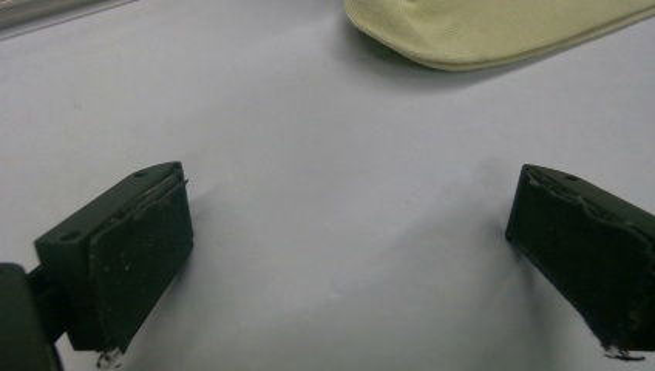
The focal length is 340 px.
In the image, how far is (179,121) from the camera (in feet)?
0.352

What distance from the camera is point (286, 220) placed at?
0.310ft

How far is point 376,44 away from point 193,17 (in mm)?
70

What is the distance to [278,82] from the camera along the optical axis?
0.115 metres

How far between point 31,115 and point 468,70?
148mm

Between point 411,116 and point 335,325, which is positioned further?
point 411,116

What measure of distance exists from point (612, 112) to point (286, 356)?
0.132 meters

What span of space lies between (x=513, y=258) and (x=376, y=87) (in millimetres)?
68

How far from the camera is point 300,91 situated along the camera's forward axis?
0.373 ft

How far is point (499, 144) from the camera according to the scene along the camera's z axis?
10.8 cm

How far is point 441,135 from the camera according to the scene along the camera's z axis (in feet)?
0.356

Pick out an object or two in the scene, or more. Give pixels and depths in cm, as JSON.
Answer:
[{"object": "sock", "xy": [496, 31], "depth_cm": 12.4}]

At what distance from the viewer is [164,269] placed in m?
0.073

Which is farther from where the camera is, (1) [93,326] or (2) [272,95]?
(2) [272,95]

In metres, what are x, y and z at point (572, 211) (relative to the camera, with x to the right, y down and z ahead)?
(0.050, 0.005, 0.068)

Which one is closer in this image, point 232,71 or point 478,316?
point 478,316

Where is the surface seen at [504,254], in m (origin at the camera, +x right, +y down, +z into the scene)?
(0.049, 0.019, 0.093)

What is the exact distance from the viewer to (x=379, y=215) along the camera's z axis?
9.6cm
